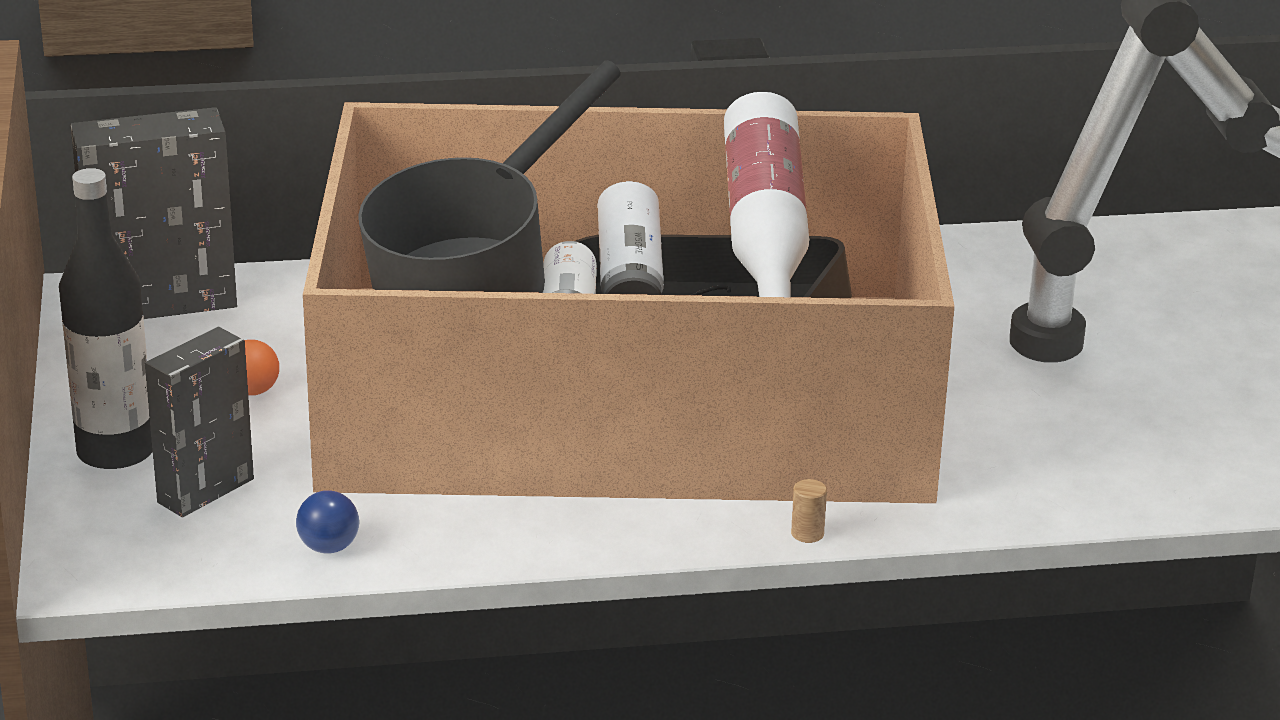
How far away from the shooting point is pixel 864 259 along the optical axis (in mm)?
2929

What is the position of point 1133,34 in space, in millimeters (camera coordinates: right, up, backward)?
(488, 322, -2693)

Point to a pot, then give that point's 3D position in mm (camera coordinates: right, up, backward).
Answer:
(468,214), at (-168, 143, -2675)

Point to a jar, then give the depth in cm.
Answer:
(630,240), 270.0 cm

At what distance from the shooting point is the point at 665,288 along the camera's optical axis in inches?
113.26

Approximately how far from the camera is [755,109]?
276.2cm

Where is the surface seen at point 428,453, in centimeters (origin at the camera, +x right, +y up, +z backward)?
(-20.1, -8.9, -259.6)

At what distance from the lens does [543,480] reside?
8.569ft

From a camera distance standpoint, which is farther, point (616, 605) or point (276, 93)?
point (616, 605)

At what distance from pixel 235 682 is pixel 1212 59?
1.484 m

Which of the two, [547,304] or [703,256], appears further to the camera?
[703,256]

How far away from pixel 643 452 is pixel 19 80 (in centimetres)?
77.6

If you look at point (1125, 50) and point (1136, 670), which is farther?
point (1136, 670)

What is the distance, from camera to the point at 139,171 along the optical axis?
280.0 centimetres

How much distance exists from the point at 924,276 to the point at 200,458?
2.364 ft

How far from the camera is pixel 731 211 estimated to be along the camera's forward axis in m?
2.695

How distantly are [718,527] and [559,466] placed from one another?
0.163 m

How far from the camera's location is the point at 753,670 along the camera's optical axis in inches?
137.75

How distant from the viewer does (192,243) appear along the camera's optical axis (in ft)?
9.383
